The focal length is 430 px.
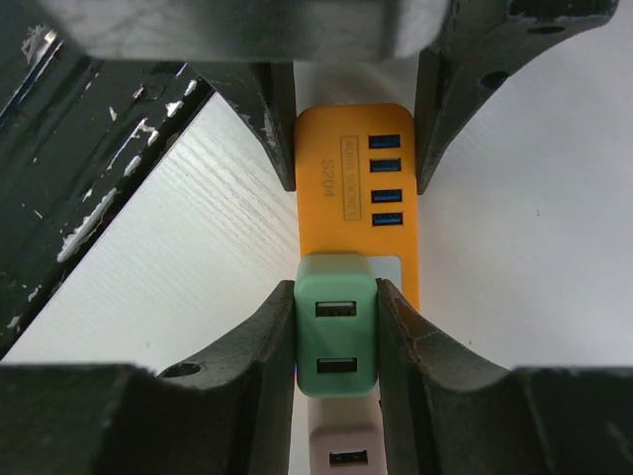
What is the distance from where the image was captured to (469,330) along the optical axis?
20.8 centimetres

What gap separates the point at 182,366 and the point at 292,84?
134mm

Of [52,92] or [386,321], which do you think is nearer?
[386,321]

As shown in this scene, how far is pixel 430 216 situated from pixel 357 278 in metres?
0.086

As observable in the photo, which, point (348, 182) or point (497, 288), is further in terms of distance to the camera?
point (497, 288)

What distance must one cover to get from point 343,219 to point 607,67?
5.53 inches

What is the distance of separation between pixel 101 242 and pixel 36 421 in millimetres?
201

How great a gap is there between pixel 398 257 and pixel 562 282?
3.63 inches

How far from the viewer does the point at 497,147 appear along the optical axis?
0.637 feet

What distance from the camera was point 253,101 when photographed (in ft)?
0.438

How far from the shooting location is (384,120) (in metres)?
0.166

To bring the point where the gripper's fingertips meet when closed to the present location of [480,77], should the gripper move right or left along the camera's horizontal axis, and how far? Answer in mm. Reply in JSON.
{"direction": "right", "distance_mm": 38}

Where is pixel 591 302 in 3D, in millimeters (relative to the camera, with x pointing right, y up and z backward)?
(136, -32, -201)

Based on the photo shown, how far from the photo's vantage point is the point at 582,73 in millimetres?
187

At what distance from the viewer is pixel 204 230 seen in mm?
211

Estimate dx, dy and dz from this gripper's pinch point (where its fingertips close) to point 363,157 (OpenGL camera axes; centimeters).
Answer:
(1.2, 4.9, -1.9)

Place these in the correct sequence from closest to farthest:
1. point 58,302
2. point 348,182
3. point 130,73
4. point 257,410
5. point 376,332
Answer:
point 257,410
point 376,332
point 348,182
point 130,73
point 58,302

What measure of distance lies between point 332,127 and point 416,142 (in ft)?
0.110

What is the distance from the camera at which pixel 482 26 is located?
0.303 feet

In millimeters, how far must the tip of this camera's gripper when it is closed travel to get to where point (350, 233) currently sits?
31

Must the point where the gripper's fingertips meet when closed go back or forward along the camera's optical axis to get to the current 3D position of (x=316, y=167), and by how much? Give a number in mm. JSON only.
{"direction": "forward", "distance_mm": 21}

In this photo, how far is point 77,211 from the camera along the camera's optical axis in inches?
8.38

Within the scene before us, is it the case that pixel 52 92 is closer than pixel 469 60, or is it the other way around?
pixel 469 60

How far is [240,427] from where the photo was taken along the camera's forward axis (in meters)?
0.058

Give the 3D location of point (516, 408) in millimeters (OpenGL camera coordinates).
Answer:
(16, -13, -33)

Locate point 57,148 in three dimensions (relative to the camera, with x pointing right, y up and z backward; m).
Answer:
(-0.122, 0.042, -0.209)

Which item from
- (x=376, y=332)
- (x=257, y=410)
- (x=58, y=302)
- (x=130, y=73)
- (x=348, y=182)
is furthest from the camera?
(x=58, y=302)
